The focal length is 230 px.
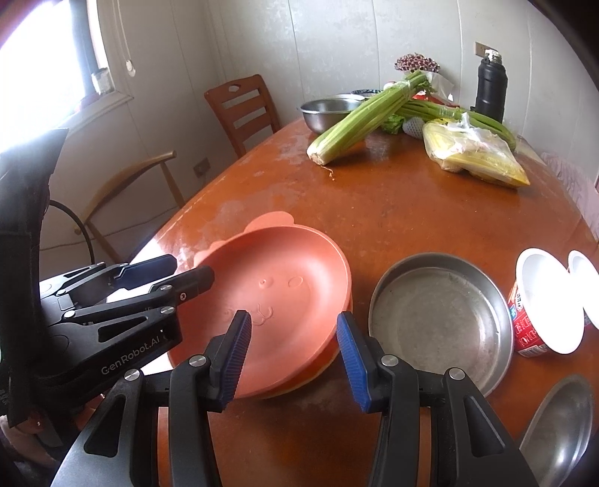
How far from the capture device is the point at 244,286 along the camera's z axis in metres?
0.196

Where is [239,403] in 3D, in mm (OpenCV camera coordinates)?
(-43, 112, 148)

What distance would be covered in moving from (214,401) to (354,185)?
0.309 metres

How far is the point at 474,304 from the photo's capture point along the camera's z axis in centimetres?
16.4

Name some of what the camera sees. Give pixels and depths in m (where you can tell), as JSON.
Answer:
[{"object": "tipped red cup", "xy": [539, 311]}, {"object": "shallow steel plate", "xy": [441, 318], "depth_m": 0.165}]

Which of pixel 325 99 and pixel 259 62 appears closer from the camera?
pixel 325 99

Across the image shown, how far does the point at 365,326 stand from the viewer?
0.177m

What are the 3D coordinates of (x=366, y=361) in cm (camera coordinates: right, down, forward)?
(2.7, 3.9, 7.8)

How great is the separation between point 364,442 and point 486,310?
0.155 metres

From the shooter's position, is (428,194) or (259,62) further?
(259,62)

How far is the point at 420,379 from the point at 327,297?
98 millimetres

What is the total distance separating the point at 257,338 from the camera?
0.166 metres

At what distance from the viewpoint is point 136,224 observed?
0.810 meters

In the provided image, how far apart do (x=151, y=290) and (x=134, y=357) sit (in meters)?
0.050

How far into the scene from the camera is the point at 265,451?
0.393 ft

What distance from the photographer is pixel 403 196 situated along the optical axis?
0.283 metres

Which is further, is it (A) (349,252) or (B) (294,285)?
(A) (349,252)

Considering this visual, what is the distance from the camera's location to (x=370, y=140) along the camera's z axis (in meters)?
0.418
